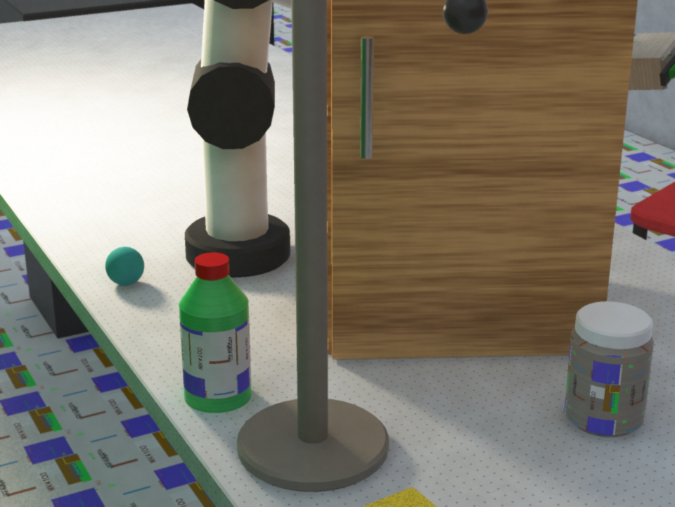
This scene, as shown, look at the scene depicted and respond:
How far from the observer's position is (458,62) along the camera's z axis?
1.050 m

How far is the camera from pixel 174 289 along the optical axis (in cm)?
131.5

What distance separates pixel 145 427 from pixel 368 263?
141.7cm

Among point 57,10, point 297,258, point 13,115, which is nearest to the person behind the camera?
point 297,258

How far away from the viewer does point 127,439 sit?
2.395 m

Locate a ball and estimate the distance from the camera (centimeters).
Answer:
(124,265), 129.8 centimeters

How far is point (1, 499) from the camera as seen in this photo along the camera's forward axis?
2.209 meters

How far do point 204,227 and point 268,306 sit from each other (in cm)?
16.1

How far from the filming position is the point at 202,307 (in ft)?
3.425

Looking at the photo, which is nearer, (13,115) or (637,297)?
(637,297)

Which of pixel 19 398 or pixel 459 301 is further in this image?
pixel 19 398

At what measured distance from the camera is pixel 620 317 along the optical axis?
102.8cm

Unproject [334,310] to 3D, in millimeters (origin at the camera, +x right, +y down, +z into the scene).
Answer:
(-3, 55, 1144)

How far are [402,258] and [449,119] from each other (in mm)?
141

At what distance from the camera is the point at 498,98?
3.494 feet

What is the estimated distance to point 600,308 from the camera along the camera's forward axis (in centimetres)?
104.4

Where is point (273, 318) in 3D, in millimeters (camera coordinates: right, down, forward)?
(-67, 68, 1251)

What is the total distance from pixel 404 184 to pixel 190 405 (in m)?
0.280
